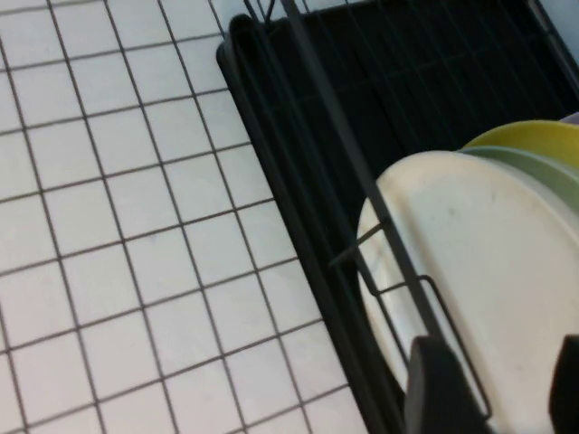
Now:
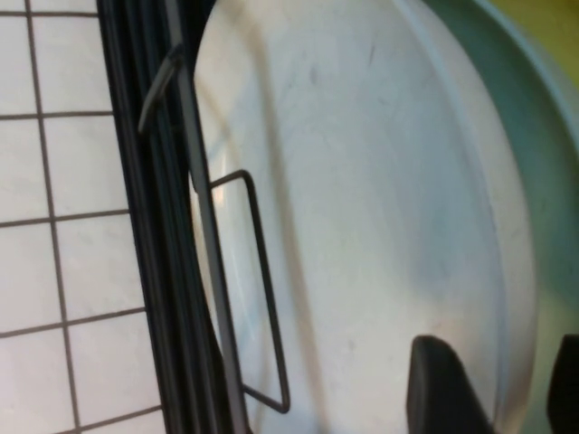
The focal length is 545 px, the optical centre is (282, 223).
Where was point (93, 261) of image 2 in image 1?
[309, 360]
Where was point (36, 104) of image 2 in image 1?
[252, 264]
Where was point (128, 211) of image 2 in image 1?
[323, 320]
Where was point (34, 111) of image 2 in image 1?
[252, 269]
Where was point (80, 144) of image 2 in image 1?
[283, 283]
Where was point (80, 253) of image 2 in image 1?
[300, 356]
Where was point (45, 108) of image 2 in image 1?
[258, 265]
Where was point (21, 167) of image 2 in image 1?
[253, 307]
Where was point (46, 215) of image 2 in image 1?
[273, 335]
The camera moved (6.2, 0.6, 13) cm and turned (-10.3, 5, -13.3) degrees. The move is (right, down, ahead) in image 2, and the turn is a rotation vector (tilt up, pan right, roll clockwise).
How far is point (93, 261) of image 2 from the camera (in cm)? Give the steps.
Same point in image 1: (309, 360)
Lens distortion: small
With the camera's turn undone = (309, 360) rotated by (10.3, -5, 13.3) degrees = (241, 257)
Parallax in x = 241 - 93 = 148 px
Pixels from centre = 241 - 282 = -41 px
Depth = (focal length * move right - pixels from centre * move ahead) / parallax = (545 * 6.2 - (-41) * 13) / 148 = (3379 - (-533)) / 148 = 3912 / 148 = 26.4 cm
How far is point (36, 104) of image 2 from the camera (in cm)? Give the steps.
Same point in image 1: (252, 264)
Lens distortion: small
With the camera's turn undone = (252, 264) rotated by (10.3, -5, 13.3) degrees = (207, 153)
Parallax in x = 207 - 36 = 171 px
Pixels from centre = 207 - 282 = -75 px
Depth = (focal length * move right - pixels from centre * move ahead) / parallax = (545 * 6.2 - (-75) * 13) / 171 = (3379 - (-975)) / 171 = 4354 / 171 = 25.5 cm
